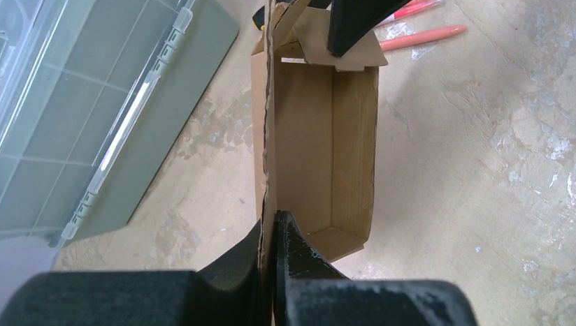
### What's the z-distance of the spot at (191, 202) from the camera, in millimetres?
467 millimetres

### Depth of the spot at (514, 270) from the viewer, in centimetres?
28.5 centimetres

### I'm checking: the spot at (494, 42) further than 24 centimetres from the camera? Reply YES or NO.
YES

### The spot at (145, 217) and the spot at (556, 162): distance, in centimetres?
55.6 centimetres

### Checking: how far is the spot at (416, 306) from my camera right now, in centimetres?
3.1 centimetres

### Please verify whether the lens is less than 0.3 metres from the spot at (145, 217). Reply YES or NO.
NO

